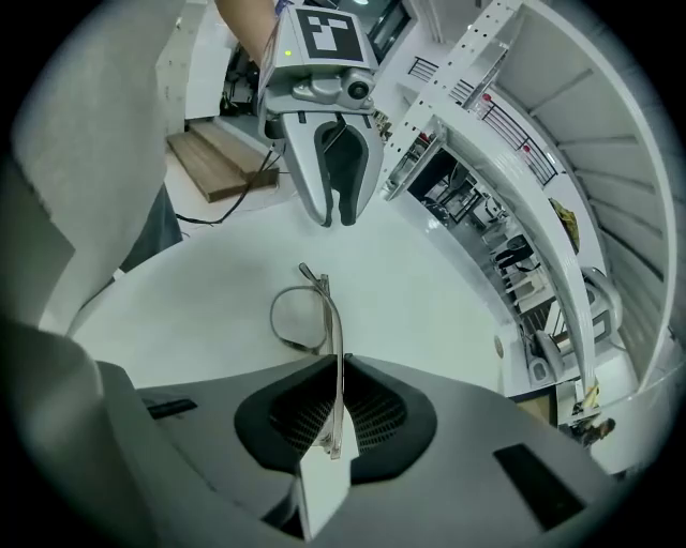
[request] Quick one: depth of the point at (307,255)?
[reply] Along the camera's viewing axis, the point at (307,255) is 177 mm out.
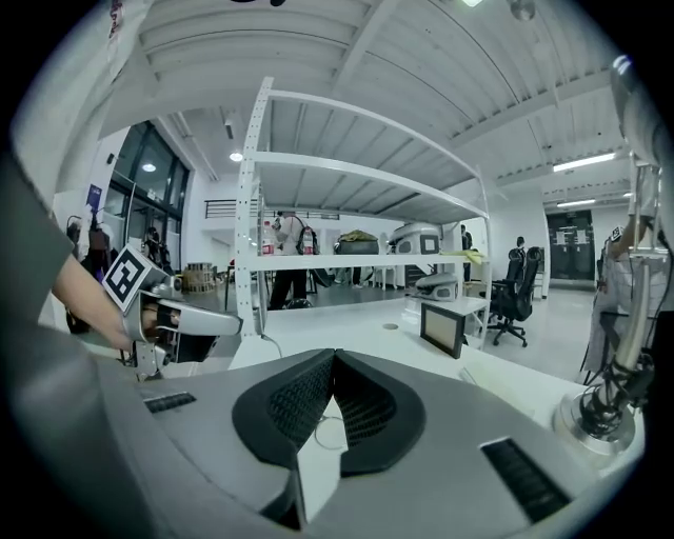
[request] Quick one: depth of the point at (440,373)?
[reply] Along the camera's viewing axis, the point at (440,373) is 265 mm out.
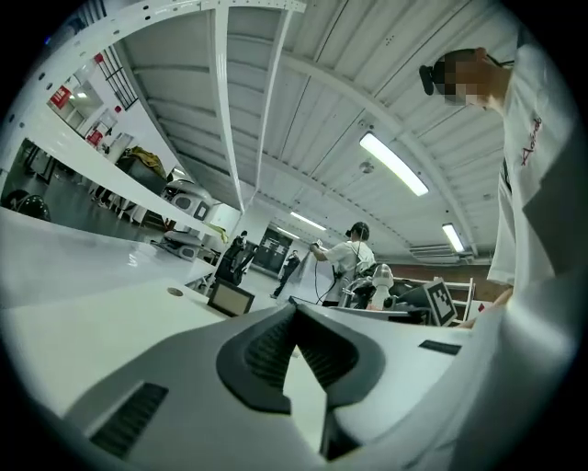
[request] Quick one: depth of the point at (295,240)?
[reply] Along the camera's viewing axis, the point at (295,240) is 4434 mm out.
